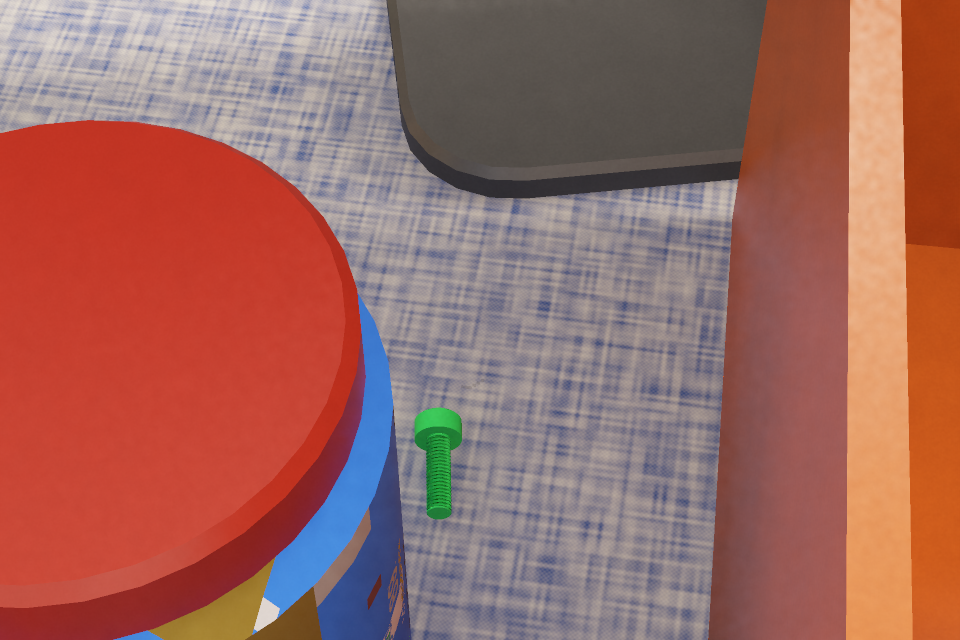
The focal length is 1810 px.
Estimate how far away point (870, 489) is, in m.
0.160
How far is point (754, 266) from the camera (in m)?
0.312
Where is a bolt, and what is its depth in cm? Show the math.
Location: (438, 446)
Endpoints: (438, 408), (438, 519)
Size in the image = 519 - 408 = 111 px
Real size: about 2.3 cm
Distance = focal length * real size / size in the image = 1810 * 2.3 / 111 = 37.5 cm
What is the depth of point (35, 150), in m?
0.263
